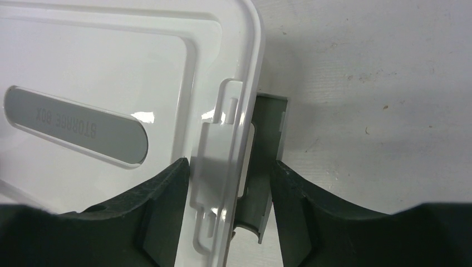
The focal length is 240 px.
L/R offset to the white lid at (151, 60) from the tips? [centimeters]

left: 5.6 cm

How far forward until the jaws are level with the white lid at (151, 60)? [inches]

2.7 in

